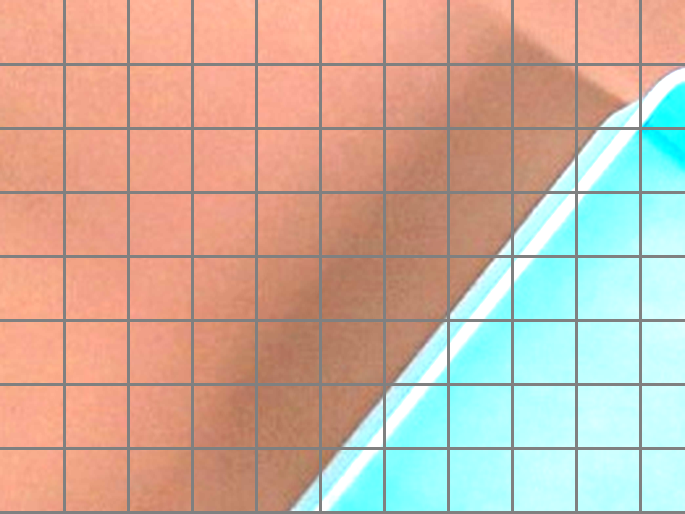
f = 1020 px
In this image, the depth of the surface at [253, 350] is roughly 430 mm.
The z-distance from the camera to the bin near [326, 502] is 315 mm.
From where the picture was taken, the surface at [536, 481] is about 429 mm away.
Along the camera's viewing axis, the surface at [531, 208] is 413 mm out.
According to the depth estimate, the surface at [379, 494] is 434 mm from the camera.
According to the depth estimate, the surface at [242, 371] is 431 mm from the camera.
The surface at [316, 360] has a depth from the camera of 428 mm.
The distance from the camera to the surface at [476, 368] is 422 mm.
